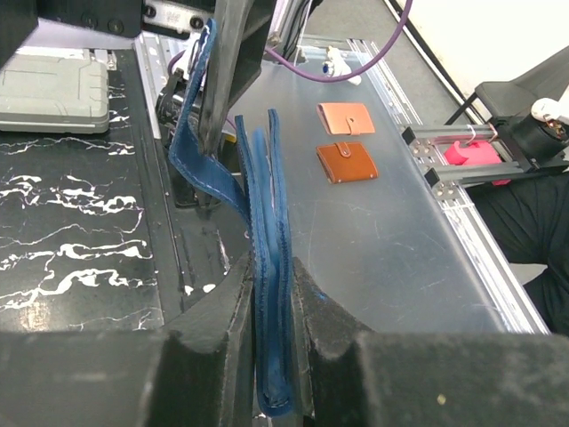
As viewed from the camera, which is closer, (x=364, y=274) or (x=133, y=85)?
(x=364, y=274)

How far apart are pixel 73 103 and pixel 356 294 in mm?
499

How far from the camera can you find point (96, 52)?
666 mm

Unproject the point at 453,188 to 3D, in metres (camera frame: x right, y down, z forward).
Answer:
(0.345, -0.051, 0.789)

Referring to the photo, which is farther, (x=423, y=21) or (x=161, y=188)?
(x=423, y=21)

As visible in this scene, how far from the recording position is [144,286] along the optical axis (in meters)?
0.49

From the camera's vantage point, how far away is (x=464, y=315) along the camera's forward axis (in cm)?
63.1

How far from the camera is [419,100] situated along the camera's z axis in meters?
2.29

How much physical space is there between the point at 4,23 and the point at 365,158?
0.66 metres

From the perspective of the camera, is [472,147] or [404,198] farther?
[472,147]

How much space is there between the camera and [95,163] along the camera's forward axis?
1.820ft

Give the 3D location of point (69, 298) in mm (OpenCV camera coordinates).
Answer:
(-256, 101, 450)

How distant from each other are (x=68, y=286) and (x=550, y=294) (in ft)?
3.05

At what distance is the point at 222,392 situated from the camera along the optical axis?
0.180 feet

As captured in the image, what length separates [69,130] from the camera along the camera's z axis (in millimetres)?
552

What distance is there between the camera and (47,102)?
528 millimetres

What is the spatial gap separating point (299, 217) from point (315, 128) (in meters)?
0.21
